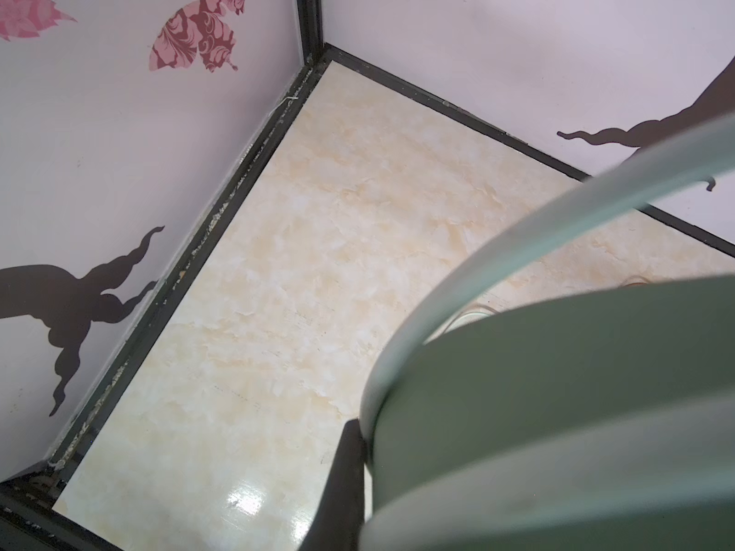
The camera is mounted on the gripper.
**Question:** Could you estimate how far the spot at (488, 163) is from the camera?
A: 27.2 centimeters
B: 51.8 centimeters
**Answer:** B

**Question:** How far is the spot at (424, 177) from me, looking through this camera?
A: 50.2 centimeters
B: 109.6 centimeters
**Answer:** A

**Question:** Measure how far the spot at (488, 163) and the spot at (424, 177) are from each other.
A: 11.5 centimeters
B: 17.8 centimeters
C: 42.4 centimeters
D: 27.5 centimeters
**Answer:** A

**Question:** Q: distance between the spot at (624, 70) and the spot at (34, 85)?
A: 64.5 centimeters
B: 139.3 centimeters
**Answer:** A

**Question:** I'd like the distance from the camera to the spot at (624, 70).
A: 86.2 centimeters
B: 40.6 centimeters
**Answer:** B

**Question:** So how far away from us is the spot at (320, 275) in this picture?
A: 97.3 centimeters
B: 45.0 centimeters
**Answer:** B

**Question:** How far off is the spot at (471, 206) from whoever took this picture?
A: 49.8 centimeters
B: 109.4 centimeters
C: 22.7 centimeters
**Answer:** A

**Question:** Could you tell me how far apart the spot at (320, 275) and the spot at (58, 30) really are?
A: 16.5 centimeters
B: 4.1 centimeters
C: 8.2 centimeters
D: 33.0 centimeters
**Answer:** D

